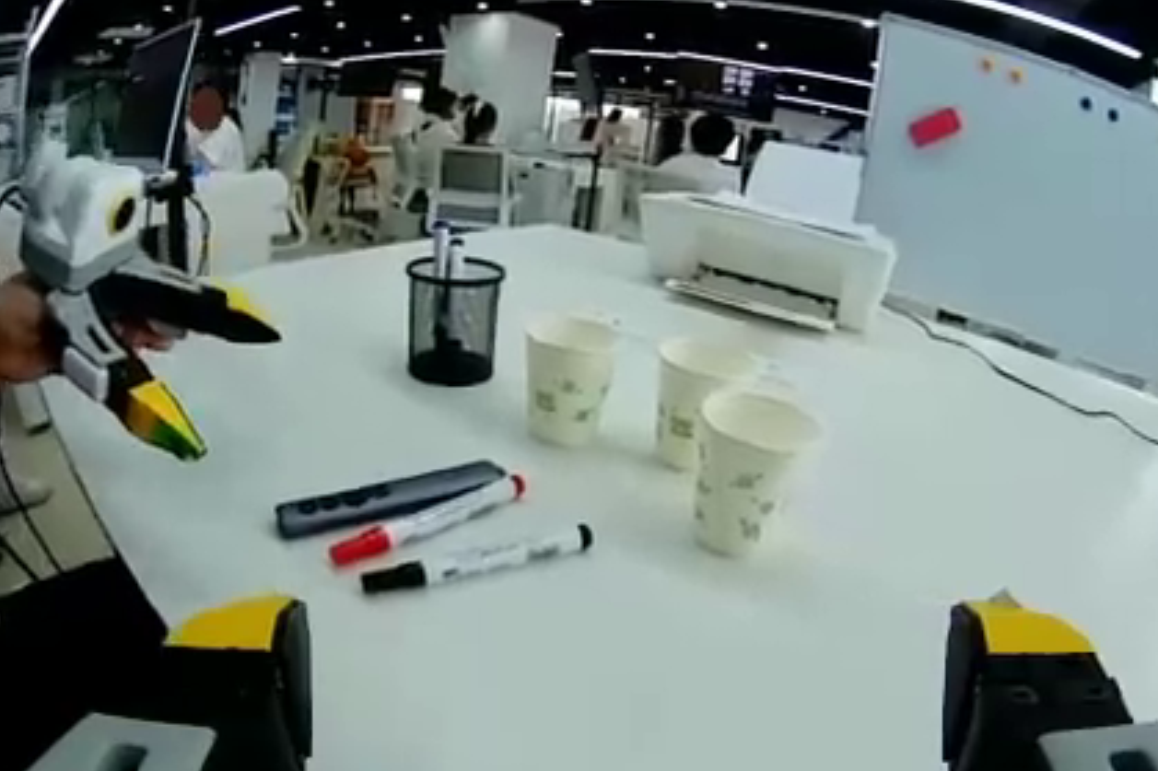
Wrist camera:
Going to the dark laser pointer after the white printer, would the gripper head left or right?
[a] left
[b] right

a

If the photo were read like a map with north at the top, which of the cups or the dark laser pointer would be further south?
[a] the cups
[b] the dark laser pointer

b

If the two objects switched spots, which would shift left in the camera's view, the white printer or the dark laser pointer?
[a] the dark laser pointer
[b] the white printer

b

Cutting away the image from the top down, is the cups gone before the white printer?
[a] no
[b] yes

a

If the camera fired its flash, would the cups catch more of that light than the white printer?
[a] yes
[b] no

a

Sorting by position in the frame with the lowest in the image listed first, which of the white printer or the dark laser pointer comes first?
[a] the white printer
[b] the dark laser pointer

b

